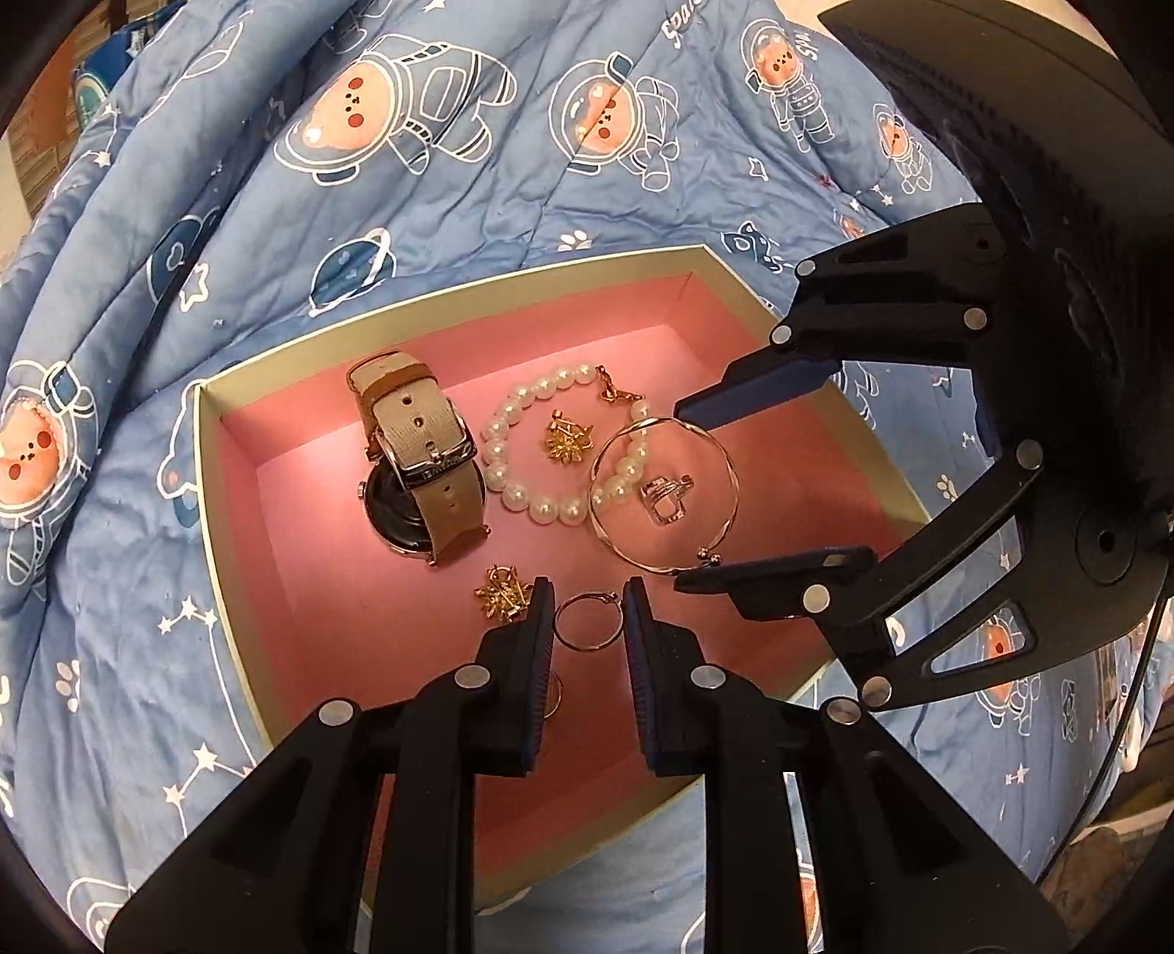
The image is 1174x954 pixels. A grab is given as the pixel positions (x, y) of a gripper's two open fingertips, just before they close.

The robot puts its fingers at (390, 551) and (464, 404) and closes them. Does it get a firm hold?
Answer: Yes

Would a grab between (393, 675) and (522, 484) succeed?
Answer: No

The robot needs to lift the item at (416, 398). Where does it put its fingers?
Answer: [[351, 498], [474, 421]]

